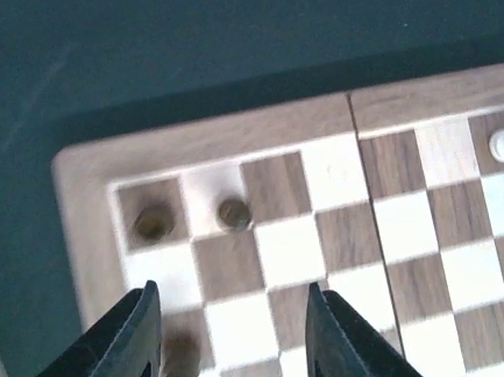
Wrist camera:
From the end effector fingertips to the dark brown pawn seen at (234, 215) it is 11.5 cm.
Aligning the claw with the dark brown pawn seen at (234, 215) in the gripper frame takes 0.1 cm to the left and 4.5 cm down.
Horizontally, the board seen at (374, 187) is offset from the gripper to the right.
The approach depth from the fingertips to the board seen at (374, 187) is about 12.1 cm.
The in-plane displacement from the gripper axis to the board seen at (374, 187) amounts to 6.6 cm to the right and 3.8 cm down.
